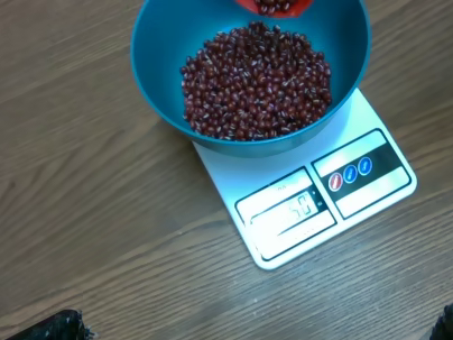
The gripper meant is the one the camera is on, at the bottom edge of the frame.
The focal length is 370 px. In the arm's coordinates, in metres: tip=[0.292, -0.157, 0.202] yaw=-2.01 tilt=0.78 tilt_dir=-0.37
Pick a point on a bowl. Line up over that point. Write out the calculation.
Bowl: at (163, 79)
Where the gripper would land: (278, 325)
Error right in the picture ≈ -0.089 m
Error up in the picture ≈ 0.185 m
Picture right, in the arm's axes = (cos(yaw), sin(yaw)) = (cos(-2.01), sin(-2.01)) = (-0.425, -0.905)
Picture up, in the arm's axes = (-sin(yaw), cos(yaw)) = (0.905, -0.425)
Move = error right × picture right + error up × picture up = -0.089 × (-0.425, -0.905) + 0.185 × (0.905, -0.425) = (0.205, 0.002) m
New position = tip + move = (0.292, -0.157) + (0.205, 0.002) = (0.497, -0.155) m
Length of the move = √(0.205² + 0.002²) = 0.205 m
Lined up before moving (within 0.02 m)? 0.205 ≥ 0.02, so no
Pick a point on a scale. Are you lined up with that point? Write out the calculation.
Scale: at (375, 185)
Where the gripper would land: (278, 325)
Error right in the picture ≈ 0.081 m
Error up in the picture ≈ 0.112 m
Picture right, in the arm's axes = (cos(yaw), sin(yaw)) = (cos(-2.01), sin(-2.01)) = (-0.425, -0.905)
Picture up, in the arm's axes = (-sin(yaw), cos(yaw)) = (0.905, -0.425)
Move = error right × picture right + error up × picture up = 0.081 × (-0.425, -0.905) + 0.112 × (0.905, -0.425) = (0.067, -0.121) m
New position = tip + move = (0.292, -0.157) + (0.067, -0.121) = (0.359, -0.278) m
Length of the move = √(0.067² + (-0.121)²) = 0.138 m
Lined up (within 0.02 m)? 0.138 ≥ 0.02, so no
